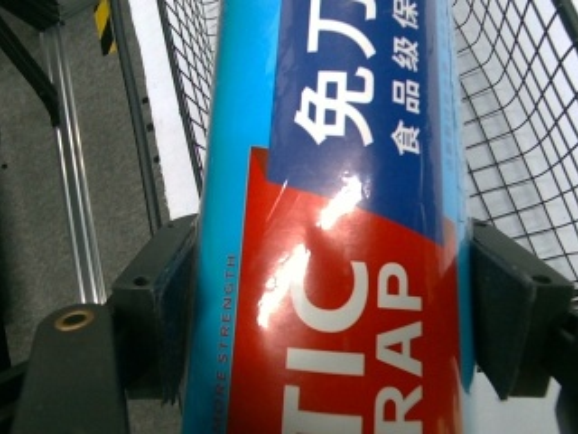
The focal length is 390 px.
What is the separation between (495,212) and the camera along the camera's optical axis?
0.655 ft

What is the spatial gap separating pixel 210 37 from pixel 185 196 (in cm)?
10.8

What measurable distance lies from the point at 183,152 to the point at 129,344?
19.7 cm

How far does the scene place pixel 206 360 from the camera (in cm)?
6.7

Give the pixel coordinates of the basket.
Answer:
[551, 163]

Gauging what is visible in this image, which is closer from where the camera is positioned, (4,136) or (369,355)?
(369,355)

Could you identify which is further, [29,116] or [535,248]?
[29,116]

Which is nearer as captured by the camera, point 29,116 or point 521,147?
point 521,147

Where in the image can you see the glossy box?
[333,225]

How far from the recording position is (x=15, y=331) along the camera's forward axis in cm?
98.5

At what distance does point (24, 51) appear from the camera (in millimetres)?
991

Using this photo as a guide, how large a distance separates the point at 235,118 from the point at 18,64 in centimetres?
119.4

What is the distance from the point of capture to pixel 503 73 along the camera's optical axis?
0.658 feet

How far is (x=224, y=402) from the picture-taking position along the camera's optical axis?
0.064 meters

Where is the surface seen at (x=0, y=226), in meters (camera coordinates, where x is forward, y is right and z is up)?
(1.054, -0.792, -0.027)

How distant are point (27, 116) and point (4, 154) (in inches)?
5.03

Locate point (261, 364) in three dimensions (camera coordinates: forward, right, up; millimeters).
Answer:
(64, -5, -24)

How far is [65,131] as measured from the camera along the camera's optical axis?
1033 millimetres

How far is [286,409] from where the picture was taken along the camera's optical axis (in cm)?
6.1
